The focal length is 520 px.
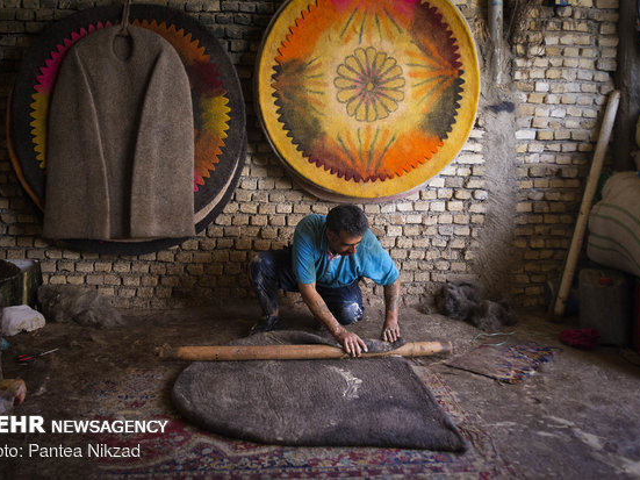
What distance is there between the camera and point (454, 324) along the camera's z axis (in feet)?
12.2

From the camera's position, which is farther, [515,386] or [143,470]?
[515,386]

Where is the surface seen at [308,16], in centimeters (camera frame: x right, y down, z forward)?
(-8, -155, 360)

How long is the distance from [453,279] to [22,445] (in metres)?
3.02

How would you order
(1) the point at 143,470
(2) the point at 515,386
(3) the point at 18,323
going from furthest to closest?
(3) the point at 18,323 > (2) the point at 515,386 > (1) the point at 143,470

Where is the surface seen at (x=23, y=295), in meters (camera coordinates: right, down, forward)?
(-2.05, 0.39, 3.55)

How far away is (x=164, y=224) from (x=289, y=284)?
0.96m

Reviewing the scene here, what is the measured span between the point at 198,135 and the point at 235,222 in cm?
69

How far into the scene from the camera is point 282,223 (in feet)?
12.7

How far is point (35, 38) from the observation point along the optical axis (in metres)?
3.61

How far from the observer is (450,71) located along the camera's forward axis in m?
3.75

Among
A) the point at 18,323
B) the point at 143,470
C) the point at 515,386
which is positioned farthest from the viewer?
the point at 18,323

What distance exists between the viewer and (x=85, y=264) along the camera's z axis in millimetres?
3826

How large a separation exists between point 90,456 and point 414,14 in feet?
11.0

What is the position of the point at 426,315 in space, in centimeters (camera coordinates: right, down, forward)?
(79, 56, 387)

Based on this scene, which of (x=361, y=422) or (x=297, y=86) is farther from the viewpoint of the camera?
(x=297, y=86)

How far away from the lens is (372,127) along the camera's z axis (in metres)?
3.73

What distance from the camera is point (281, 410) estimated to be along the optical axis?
2329mm

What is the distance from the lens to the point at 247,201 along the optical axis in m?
3.85

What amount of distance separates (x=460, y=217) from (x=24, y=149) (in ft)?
10.4

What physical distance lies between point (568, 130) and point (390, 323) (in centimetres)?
216

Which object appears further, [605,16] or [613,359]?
[605,16]

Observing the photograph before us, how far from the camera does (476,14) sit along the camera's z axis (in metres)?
3.83
